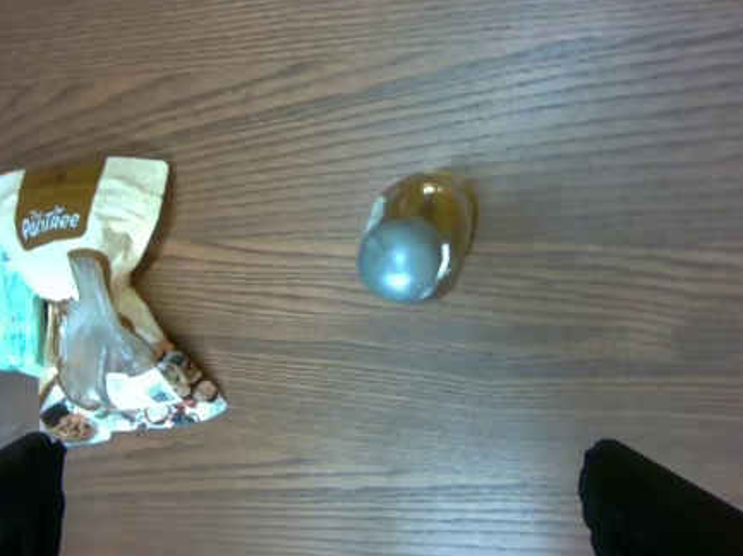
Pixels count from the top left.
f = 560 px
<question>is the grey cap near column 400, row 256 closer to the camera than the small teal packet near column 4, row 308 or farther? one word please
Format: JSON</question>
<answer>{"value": "closer"}</answer>
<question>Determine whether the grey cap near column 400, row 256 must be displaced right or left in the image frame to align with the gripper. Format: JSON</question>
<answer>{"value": "left"}</answer>
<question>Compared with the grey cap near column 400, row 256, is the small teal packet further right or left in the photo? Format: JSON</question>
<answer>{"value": "left"}</answer>
